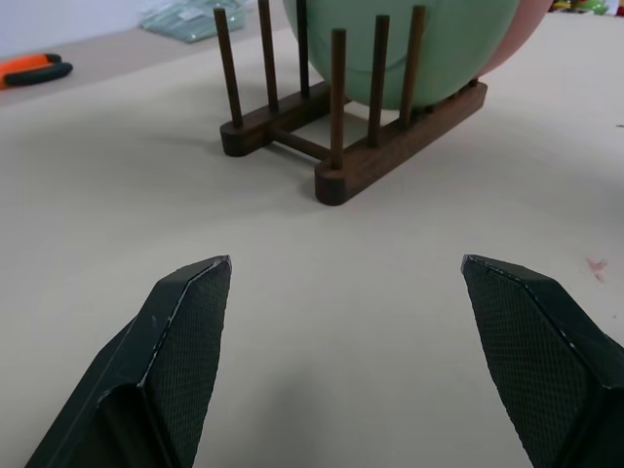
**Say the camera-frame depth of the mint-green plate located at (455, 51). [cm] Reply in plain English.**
It's roughly 23.8 centimeters from the lens.

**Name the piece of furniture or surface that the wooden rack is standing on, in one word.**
Table

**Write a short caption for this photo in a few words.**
Gripper facing a wooden dish rack

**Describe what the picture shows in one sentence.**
Two dark gripper fingers reach over a pale tabletop towards a dark wooden rack holding rounded green and pink dishes, with an orange-and-black handled tool off to the left.

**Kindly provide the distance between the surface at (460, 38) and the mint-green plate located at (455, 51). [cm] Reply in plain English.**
Estimated: 0.8 centimeters.

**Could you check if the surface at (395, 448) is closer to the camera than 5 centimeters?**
no

